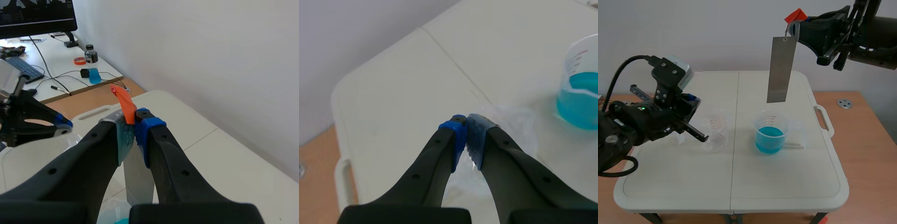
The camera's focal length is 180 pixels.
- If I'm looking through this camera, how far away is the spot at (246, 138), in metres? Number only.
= 0.648
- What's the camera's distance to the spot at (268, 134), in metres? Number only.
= 0.574
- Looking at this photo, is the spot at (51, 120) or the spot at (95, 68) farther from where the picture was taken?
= spot at (95, 68)
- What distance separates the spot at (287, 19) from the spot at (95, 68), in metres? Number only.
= 0.925
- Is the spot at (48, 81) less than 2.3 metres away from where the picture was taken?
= yes
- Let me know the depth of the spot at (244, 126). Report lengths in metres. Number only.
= 0.635
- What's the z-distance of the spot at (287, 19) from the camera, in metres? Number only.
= 0.435
